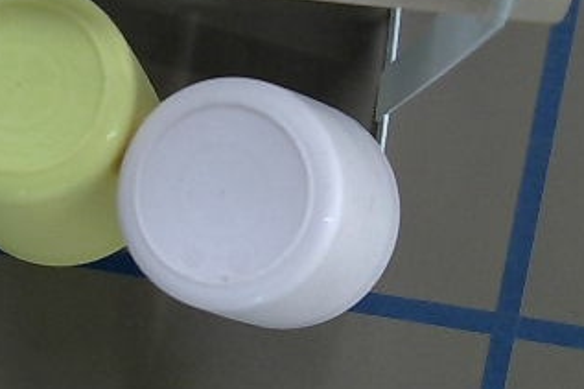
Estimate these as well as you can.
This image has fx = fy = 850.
Query: Coming at the yellow cup at pixel x=30, y=87 from the side opposite the white cup at pixel x=258, y=198: is that the left or right in the camera image?
Result: Left.
Query: From this camera angle, which side of the yellow cup at pixel x=30, y=87 should you search to find the white cup at pixel x=258, y=198: left or right?
Result: Right.
